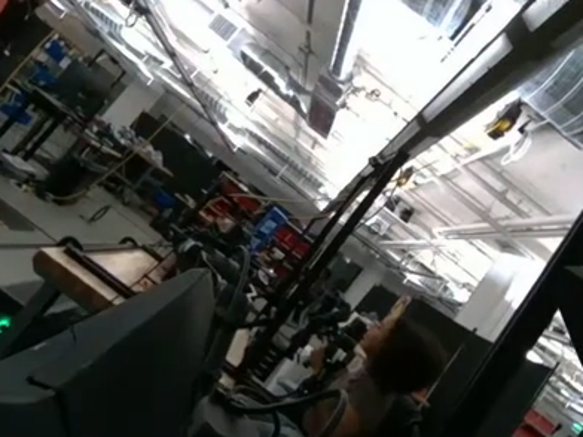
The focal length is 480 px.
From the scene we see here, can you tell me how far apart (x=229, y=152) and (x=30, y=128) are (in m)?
2.216

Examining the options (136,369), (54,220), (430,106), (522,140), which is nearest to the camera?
(136,369)

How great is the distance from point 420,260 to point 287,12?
10.034 feet

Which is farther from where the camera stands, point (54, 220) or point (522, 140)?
point (54, 220)

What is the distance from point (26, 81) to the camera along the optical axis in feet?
18.075

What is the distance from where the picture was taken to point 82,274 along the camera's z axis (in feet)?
5.577

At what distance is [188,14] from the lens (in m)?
5.400

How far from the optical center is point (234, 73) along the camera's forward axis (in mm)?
5660

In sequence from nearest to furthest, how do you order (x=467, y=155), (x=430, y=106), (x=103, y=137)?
1. (x=430, y=106)
2. (x=467, y=155)
3. (x=103, y=137)

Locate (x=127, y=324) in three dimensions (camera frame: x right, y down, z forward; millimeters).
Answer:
(-26, 17, 80)

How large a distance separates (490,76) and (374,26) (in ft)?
6.130

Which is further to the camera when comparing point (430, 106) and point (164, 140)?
point (164, 140)

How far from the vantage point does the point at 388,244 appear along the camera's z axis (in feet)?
18.422

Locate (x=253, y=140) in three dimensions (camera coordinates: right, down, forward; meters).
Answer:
(-0.427, -0.915, 5.705)

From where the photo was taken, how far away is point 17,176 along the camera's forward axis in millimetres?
5337

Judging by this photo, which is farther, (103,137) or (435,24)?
(103,137)

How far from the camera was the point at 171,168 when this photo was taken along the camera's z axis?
230.40 inches

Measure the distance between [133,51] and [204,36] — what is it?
2.650 ft

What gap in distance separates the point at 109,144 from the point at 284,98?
205.4 cm

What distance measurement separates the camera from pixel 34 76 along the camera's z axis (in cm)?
552.3

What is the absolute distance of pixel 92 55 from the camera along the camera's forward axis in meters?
5.551

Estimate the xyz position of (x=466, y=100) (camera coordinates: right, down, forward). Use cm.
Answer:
(81.4, -55.1, 215.4)

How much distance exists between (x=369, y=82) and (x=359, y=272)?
2180 millimetres
